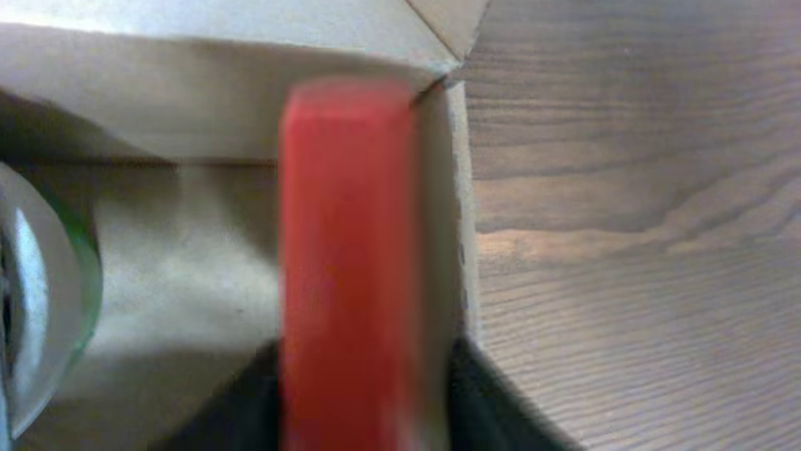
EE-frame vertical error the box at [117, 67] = Up by 5.8 cm
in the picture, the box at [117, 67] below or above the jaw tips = Above
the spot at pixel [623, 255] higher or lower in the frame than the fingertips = Higher
